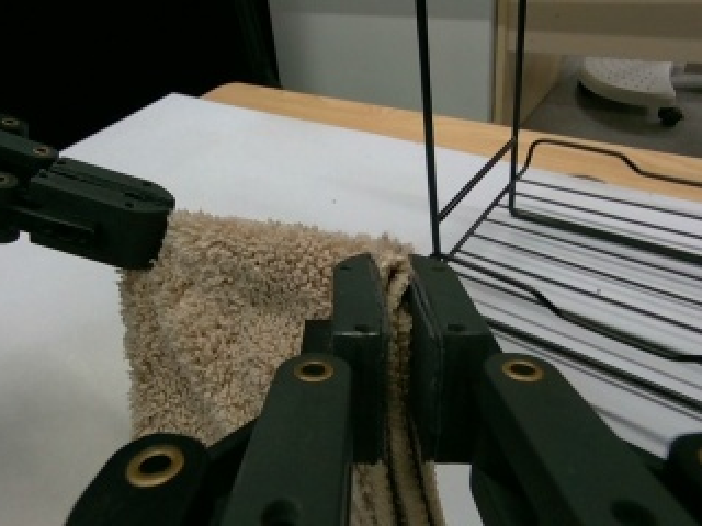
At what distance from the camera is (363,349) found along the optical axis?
74 mm

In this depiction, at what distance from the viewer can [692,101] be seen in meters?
1.637

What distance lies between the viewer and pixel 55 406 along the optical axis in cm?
28.6

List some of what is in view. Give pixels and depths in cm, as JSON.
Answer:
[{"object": "towel", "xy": [222, 318], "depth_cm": 14.5}]

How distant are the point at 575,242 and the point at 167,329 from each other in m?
0.274

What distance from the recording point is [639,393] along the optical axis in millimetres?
236

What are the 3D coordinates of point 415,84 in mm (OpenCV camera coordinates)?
(216, -599, 1594)

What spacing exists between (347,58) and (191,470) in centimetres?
178.9

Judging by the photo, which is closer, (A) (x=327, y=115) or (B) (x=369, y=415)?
(B) (x=369, y=415)

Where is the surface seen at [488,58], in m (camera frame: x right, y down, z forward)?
(0.404, -0.606, 1.405)

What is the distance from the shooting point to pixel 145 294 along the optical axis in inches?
6.52

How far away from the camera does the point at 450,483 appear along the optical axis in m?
0.218

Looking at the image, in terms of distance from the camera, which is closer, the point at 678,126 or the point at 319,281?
the point at 319,281

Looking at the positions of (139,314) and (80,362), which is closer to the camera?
(139,314)

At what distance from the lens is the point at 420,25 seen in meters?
0.198

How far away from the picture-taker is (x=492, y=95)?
146.8 cm

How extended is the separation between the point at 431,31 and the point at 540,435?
1577mm

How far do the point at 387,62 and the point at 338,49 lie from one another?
0.647 ft
